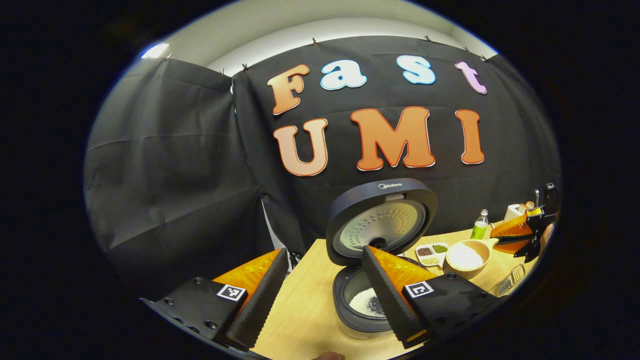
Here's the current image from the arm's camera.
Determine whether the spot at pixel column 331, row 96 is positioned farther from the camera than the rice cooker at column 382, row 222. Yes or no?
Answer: yes
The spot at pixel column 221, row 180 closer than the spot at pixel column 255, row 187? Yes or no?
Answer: yes
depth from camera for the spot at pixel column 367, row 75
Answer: 57.9 centimetres
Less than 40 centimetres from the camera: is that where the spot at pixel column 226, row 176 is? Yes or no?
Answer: no
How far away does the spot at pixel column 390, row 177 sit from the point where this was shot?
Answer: 66.9 centimetres
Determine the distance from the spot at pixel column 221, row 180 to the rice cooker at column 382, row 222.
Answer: 79.3 centimetres
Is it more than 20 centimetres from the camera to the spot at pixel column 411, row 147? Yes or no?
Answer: yes
